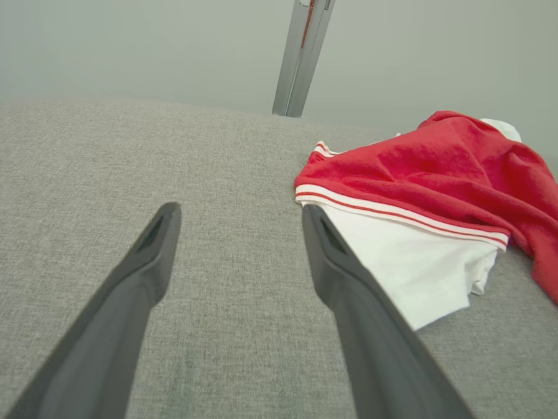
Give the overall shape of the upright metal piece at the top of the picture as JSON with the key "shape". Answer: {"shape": "long, straight and narrow"}
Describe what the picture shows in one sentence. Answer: A view past two dark gripper fingers shows a grey textured surface with crumpled red and white cloth with striped trim lying on it, and a metal post standing in front of a pale wall behind.
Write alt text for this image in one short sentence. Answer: Two dark gripper fingers reach over a grey fabric surface with a red and white garment on the right.
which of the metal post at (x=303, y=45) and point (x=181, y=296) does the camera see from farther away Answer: the metal post at (x=303, y=45)
